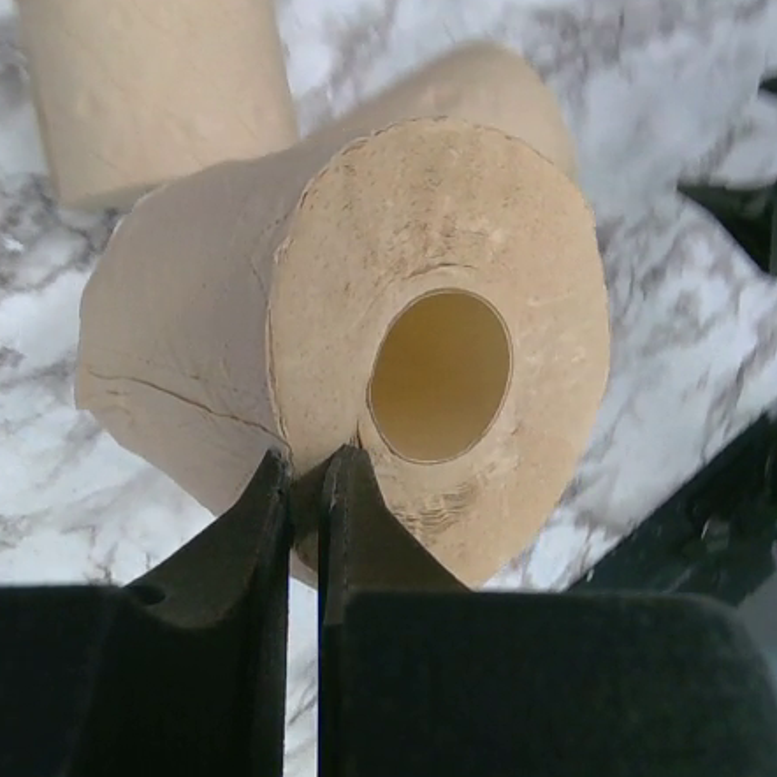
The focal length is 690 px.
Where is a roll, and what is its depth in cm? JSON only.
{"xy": [153, 50], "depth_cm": 27.4}
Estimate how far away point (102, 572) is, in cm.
39.1
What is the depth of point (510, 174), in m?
0.145
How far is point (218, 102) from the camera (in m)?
0.286
